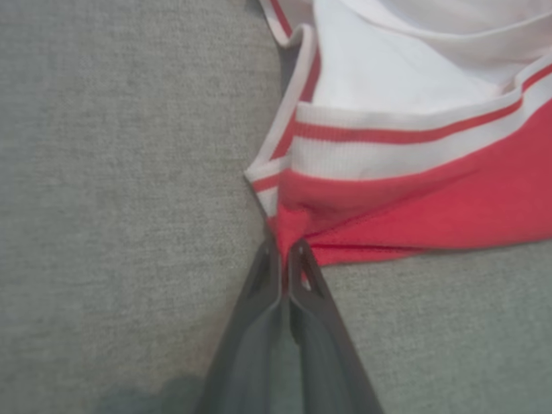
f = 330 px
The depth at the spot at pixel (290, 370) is 91mm.
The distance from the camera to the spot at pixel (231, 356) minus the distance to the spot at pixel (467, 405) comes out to -39mm.
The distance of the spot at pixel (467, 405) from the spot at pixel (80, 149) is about 146mm.
